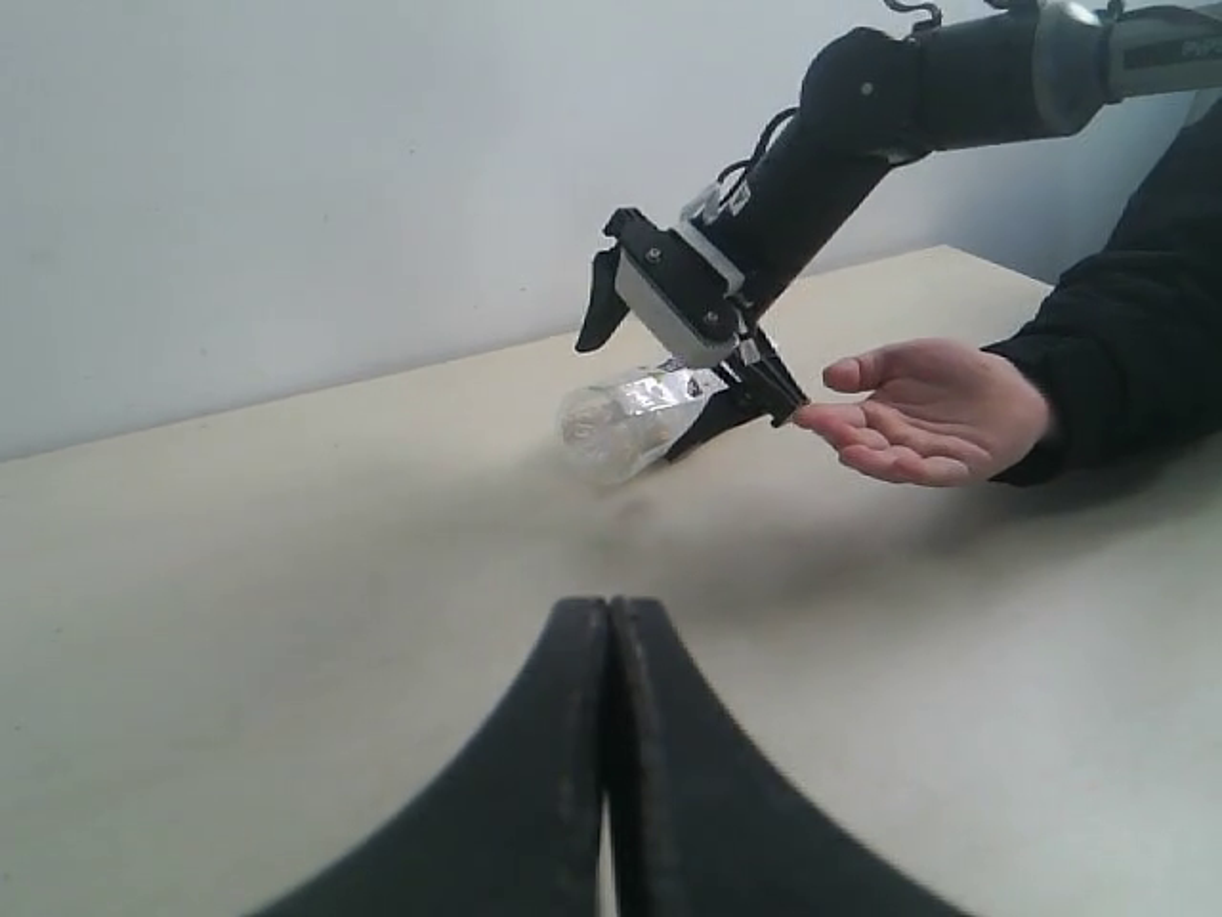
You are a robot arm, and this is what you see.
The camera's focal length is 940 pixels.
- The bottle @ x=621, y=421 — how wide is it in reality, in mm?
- Roughly 60 millimetres.
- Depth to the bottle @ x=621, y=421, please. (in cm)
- Roughly 57.8 centimetres.
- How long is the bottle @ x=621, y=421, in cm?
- Roughly 10.5 centimetres.
